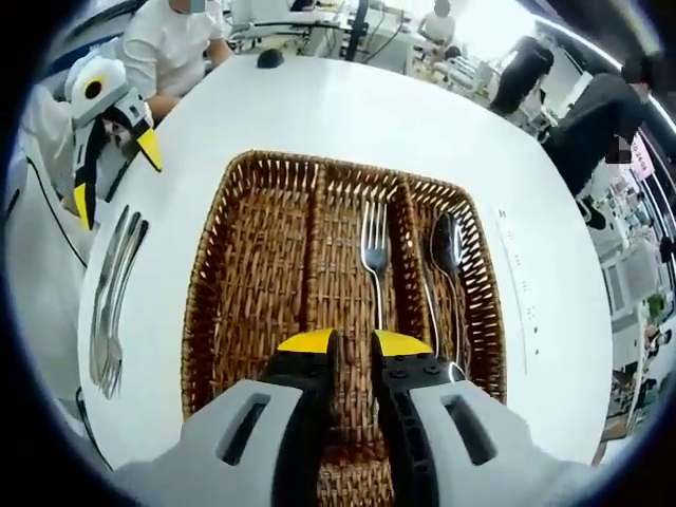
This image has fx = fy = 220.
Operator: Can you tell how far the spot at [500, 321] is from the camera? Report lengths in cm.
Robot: The camera is separated from the spot at [500, 321] by 15.3 centimetres.
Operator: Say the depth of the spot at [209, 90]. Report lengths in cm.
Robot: Measured from the camera, the spot at [209, 90] is 30.3 centimetres away.
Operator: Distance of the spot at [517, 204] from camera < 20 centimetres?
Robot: Nope.
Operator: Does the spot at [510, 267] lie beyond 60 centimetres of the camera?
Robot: Nope.
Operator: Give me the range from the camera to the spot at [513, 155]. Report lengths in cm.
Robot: Looking through the camera, the spot at [513, 155] is about 42.4 centimetres away.
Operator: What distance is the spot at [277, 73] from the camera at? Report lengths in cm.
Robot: The camera sees the spot at [277, 73] at a depth of 36.2 centimetres.
